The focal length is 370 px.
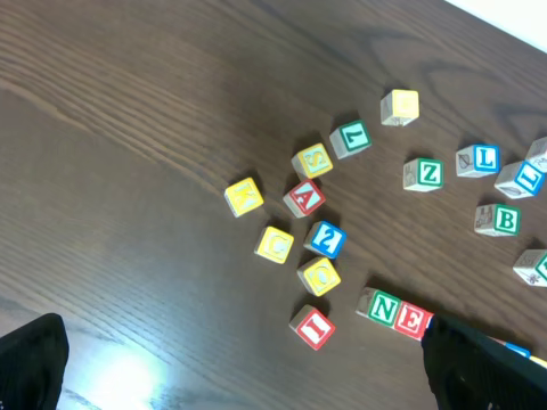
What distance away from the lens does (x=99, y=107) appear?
38.9 centimetres

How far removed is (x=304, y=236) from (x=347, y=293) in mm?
77

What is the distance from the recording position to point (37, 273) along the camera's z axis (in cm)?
35.7

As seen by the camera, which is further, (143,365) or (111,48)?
(111,48)

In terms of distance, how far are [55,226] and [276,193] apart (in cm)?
23.7

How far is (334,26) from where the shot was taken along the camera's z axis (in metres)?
0.452

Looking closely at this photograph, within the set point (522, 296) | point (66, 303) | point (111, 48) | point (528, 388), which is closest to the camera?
point (528, 388)

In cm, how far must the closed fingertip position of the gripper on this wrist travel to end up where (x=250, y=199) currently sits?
28.5

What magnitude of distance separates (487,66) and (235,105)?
12.66 inches

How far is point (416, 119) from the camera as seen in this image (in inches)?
17.93

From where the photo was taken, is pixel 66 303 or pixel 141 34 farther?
pixel 141 34

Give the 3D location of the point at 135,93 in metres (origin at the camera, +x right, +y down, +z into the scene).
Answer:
(-0.154, -0.123, 0.398)

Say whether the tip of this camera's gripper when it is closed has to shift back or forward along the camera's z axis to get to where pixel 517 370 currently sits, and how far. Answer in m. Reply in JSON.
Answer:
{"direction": "back", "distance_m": 0.026}

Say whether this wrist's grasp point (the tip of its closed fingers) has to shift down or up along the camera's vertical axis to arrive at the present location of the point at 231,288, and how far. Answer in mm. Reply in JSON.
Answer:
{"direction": "down", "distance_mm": 55}

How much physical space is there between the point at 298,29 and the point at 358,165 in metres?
0.178

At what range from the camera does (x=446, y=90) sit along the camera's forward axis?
0.468 metres

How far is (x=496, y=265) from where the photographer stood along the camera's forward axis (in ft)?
1.477

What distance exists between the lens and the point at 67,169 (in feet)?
1.229

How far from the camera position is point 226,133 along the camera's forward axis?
41.1 cm

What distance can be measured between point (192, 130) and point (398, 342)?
0.326 metres

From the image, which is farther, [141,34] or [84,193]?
[141,34]

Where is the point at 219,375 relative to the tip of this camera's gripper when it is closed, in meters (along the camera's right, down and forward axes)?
(-0.048, 0.143, 0.284)

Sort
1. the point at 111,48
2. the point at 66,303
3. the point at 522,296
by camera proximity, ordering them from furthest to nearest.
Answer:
1. the point at 522,296
2. the point at 111,48
3. the point at 66,303

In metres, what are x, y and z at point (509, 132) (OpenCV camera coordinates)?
(0.288, -0.089, 0.476)

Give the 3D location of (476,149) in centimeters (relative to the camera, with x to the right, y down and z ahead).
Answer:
(22.5, -6.1, 43.0)

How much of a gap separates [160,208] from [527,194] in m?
0.409

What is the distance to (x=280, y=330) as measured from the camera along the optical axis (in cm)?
39.6
